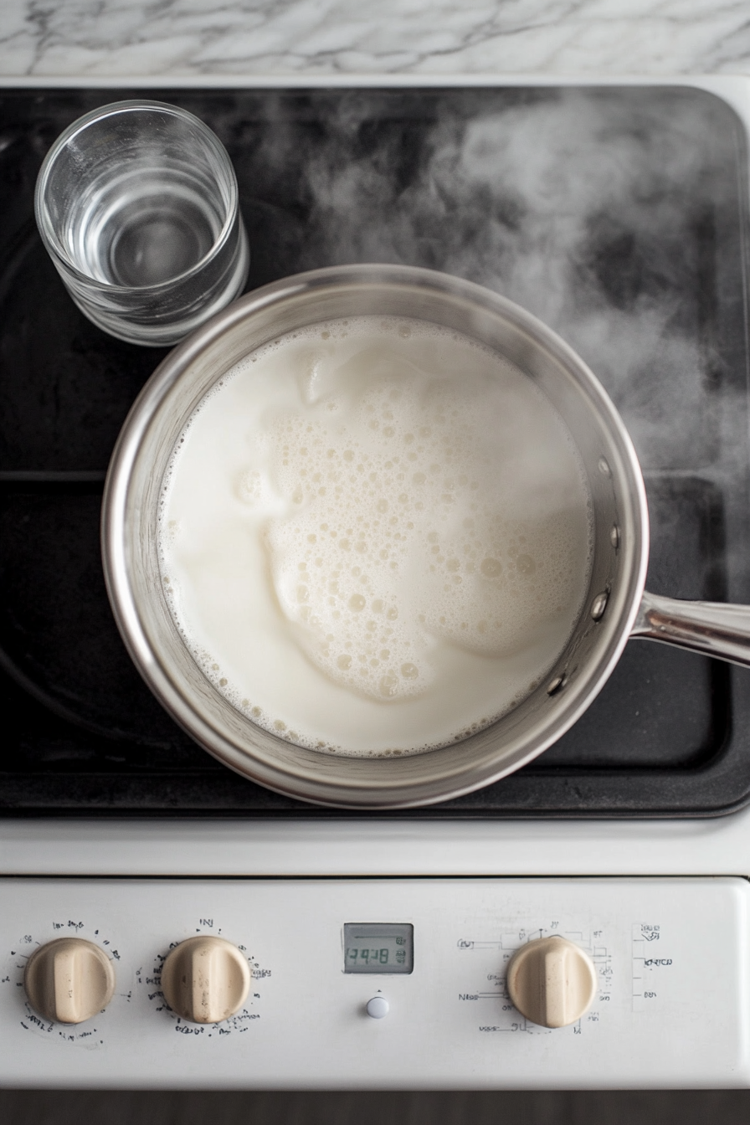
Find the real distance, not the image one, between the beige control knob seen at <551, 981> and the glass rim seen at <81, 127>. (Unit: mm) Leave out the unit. 360
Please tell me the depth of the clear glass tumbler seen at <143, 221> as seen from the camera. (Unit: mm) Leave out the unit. 501
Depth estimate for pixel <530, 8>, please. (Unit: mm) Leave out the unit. 527
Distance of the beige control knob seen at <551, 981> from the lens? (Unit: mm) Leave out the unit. 441
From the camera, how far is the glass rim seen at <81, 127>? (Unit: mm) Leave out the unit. 477
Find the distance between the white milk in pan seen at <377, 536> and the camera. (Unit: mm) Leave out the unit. 484
